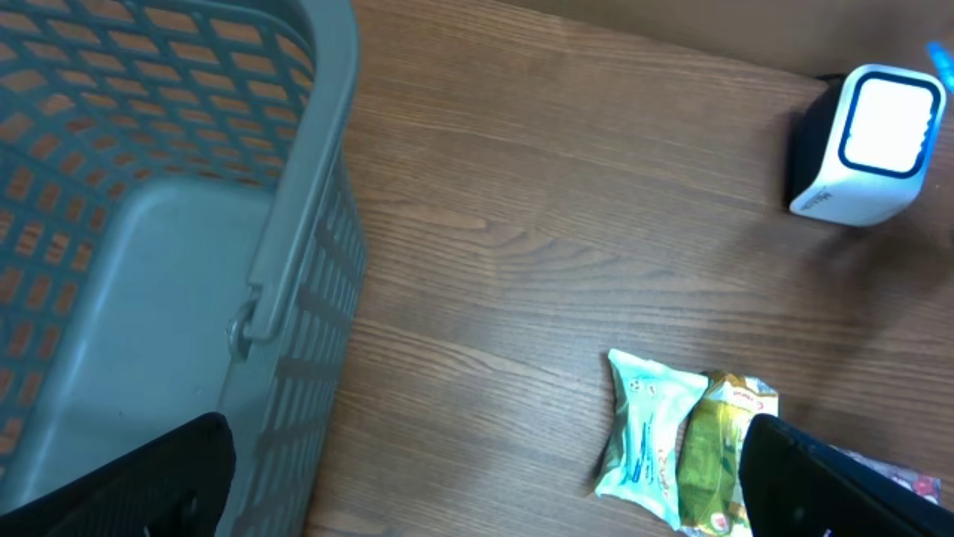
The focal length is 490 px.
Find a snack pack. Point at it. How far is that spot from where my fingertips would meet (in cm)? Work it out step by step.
Where the fingertips would meet: at (474, 442), depth ≈ 9.5 cm
Snack pack: at (661, 390), depth ≈ 41.5 cm
Ahead = object depth - fingertip depth = 41.5 - 9.5 = 32.0 cm
Right of the fingertips ≈ 15.7 cm
Down from the fingertips ≈ 6.9 cm
Total distance = √(ahead² + right² + down²) = √(32.0² + 15.7² + 6.9²) = 36.3 cm
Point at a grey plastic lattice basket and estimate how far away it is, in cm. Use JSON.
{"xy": [184, 240], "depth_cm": 45.6}
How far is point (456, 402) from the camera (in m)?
0.434
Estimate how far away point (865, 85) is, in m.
0.423
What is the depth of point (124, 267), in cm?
44.8
